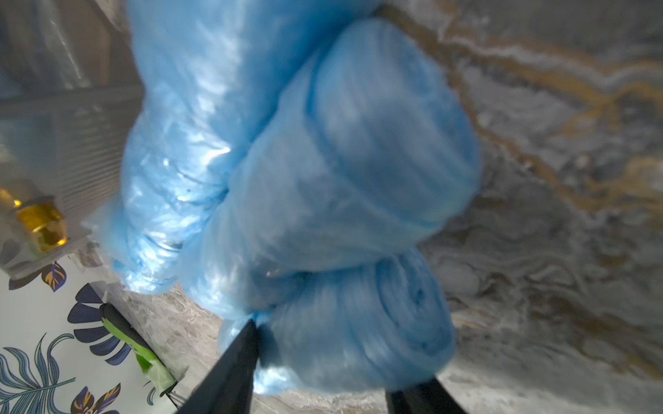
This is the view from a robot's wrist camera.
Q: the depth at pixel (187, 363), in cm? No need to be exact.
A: about 31 centimetres
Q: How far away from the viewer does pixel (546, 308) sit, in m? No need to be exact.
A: about 0.06 metres
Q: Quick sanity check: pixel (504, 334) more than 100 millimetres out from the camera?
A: no
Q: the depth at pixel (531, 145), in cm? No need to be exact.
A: about 5 centimetres
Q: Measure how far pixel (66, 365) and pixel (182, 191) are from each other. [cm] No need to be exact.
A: about 77 centimetres
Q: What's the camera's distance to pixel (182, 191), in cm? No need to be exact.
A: about 7 centimetres
